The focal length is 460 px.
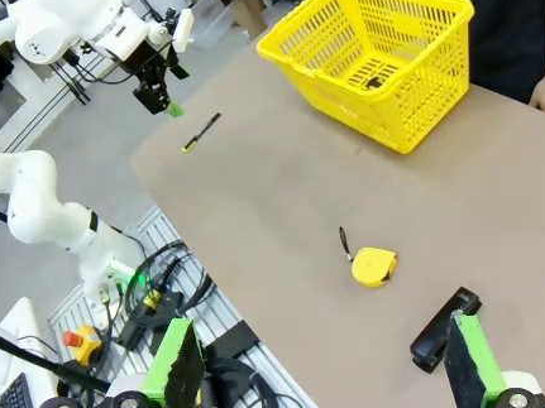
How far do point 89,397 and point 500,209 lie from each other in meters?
0.961

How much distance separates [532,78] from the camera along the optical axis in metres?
0.859

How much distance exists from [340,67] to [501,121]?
1.241 ft

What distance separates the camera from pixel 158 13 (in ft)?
14.714

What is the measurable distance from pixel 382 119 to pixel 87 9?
1.582 feet

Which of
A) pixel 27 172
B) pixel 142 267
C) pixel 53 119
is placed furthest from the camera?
pixel 53 119

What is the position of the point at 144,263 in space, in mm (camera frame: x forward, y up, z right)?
(1129, -151, -326)

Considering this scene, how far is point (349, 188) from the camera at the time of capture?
0.792 m

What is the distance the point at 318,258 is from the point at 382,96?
0.930 ft

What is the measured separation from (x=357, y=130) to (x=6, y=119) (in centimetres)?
449.4

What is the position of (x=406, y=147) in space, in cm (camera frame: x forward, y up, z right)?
(74.0, 9.5, 22.4)

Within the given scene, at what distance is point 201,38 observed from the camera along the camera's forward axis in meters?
3.508

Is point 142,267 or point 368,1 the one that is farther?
point 142,267

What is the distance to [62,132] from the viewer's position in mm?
4114

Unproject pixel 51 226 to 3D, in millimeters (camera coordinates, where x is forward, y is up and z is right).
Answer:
(921, -53, -485)

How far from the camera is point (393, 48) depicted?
2.907 ft

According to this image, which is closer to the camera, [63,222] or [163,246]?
[63,222]

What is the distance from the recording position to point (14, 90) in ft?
13.438

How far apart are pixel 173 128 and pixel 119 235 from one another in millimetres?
318

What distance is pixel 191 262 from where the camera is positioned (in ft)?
3.559

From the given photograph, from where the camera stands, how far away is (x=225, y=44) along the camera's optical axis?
10.967 ft

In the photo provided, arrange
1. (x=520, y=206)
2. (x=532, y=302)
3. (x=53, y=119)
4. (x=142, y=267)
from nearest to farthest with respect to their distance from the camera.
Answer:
1. (x=532, y=302)
2. (x=520, y=206)
3. (x=142, y=267)
4. (x=53, y=119)

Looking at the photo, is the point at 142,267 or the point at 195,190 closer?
the point at 195,190
